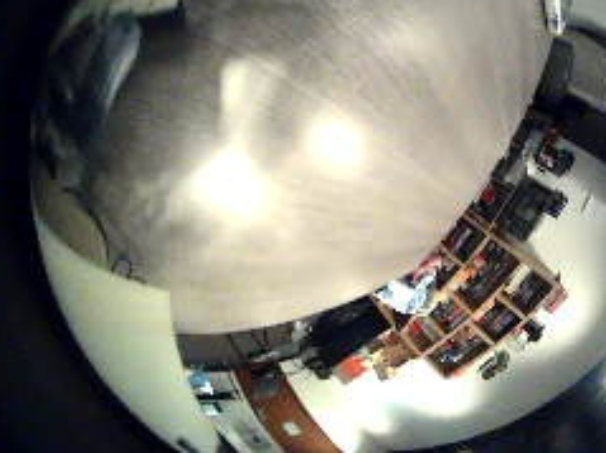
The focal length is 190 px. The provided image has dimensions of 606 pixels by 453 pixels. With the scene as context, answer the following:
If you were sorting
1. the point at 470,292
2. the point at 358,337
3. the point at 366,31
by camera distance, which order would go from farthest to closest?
1. the point at 358,337
2. the point at 470,292
3. the point at 366,31

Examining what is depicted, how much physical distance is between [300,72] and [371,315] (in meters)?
2.737

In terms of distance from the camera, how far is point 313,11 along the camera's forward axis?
2.12 inches

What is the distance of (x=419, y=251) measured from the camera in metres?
0.349

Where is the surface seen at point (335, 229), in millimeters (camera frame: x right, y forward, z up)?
(30, 179, -3)

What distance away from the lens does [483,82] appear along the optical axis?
0.328ft

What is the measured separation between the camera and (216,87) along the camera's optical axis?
74mm

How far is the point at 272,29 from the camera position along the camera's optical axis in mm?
59

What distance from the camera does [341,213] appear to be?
0.545 ft

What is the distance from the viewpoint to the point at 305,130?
0.336ft

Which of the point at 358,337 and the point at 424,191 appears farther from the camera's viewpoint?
the point at 358,337

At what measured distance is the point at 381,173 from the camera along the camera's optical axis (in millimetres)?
149

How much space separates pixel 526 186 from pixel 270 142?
203.9 centimetres

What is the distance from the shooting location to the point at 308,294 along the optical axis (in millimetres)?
256

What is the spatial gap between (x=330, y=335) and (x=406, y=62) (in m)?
2.922

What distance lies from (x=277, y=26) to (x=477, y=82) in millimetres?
208

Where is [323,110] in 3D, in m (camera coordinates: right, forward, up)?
(0.008, 0.096, 0.065)

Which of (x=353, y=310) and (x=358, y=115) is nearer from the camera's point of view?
(x=358, y=115)

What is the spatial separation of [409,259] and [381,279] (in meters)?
0.070

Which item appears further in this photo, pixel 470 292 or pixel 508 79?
pixel 470 292

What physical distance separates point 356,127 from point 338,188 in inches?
1.96

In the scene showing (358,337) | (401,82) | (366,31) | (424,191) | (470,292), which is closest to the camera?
(366,31)

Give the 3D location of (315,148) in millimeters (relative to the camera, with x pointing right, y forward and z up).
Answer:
(6, 113, 48)
